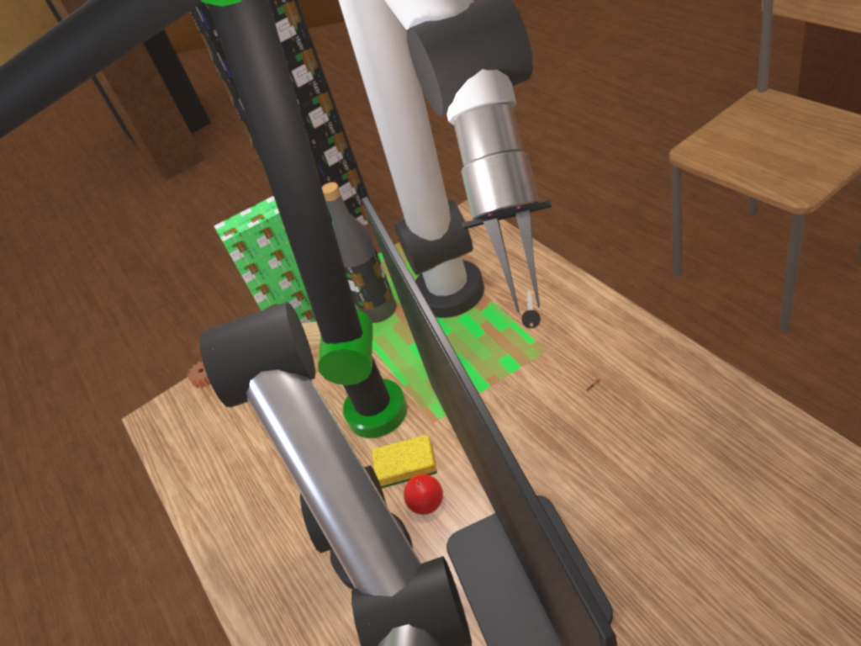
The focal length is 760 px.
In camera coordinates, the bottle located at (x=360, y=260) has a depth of 1.38 meters.
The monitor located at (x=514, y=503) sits 0.70 meters from the camera.
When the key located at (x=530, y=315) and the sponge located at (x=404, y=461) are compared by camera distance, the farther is the sponge.
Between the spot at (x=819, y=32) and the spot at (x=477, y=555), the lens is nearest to the spot at (x=477, y=555).
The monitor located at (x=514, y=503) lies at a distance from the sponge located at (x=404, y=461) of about 0.52 meters.
